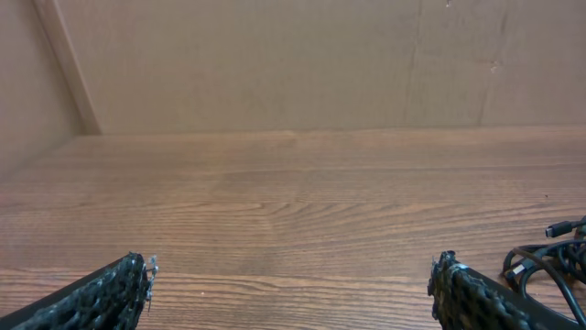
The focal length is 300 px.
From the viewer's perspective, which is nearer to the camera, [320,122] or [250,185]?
[250,185]

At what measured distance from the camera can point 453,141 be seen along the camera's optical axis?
53.6 cm

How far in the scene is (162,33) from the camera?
561 mm

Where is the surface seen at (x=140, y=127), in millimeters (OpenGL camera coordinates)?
(-344, 84, -663)

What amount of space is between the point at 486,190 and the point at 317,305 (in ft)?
0.96

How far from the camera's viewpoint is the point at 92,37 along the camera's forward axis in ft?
1.89

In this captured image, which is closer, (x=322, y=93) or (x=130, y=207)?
(x=130, y=207)

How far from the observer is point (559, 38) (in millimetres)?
511

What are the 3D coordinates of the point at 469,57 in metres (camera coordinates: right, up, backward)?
(0.319, 0.196, -0.536)

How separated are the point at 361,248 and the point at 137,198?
12.99 inches

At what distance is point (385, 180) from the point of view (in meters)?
0.44

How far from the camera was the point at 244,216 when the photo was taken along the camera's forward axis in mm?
389

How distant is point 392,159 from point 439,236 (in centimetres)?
18.3

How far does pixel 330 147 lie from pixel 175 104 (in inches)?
13.48

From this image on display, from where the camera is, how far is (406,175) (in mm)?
449

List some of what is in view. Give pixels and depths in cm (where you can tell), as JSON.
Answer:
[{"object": "brown wall", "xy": [275, 64], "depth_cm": 57.0}, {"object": "cables", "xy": [549, 261]}]

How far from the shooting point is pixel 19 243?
0.37 metres

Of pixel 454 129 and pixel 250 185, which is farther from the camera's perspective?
pixel 454 129
